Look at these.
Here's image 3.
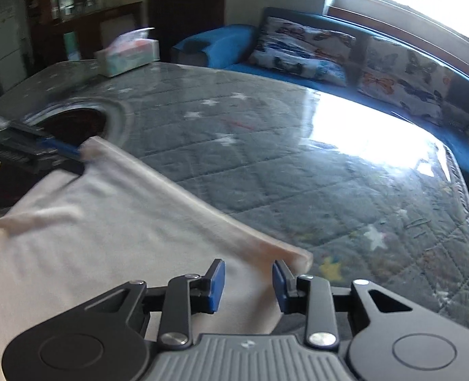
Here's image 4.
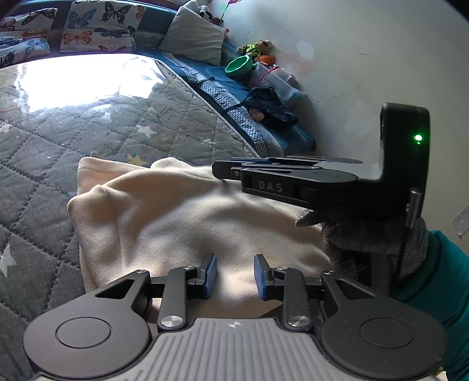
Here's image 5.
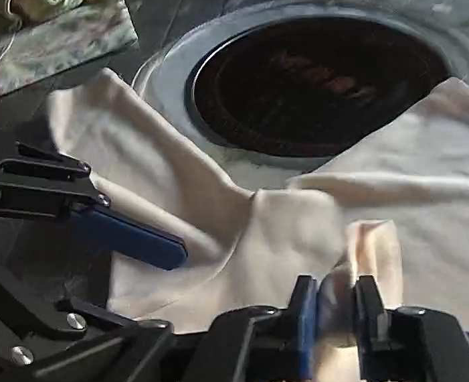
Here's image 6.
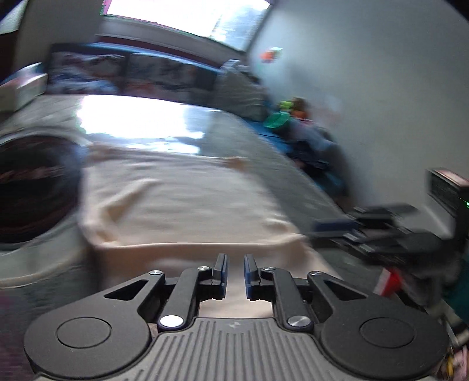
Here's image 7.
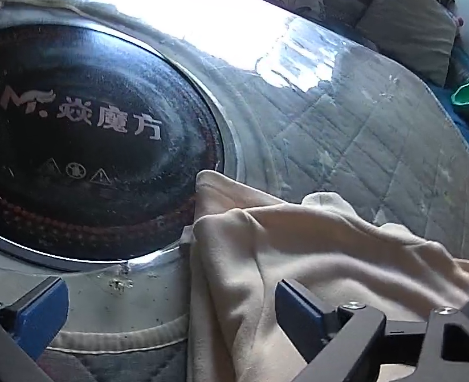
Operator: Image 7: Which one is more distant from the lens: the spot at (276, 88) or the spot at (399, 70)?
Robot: the spot at (399, 70)
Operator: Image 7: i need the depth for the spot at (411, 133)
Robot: 52.2 cm
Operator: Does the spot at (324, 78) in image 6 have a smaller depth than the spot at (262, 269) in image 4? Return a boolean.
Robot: false
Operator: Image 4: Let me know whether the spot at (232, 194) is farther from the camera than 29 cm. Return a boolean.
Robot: false
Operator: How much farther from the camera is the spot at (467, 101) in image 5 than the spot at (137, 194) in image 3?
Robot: 12.8 cm
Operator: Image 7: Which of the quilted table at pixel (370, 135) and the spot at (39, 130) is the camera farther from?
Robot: the quilted table at pixel (370, 135)
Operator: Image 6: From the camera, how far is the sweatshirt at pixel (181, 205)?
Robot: 25.7 cm
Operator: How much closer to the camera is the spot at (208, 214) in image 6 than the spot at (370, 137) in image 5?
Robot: 7.6 cm
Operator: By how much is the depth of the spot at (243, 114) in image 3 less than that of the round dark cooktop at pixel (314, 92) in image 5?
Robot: 7.6 cm
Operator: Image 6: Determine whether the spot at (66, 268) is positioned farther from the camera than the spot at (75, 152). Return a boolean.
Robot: false
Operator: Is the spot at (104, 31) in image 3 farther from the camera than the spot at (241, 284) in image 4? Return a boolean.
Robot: true
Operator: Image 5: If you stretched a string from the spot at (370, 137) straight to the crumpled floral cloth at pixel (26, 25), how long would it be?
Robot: 47.1 cm
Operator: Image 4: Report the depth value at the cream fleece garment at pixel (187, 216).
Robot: 17.3 cm
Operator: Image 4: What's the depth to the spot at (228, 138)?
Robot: 33.2 cm
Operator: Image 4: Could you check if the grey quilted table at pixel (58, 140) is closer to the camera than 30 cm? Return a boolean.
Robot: true
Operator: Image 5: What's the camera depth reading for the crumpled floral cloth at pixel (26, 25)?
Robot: 57.5 cm
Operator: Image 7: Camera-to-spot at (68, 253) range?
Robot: 19.8 cm
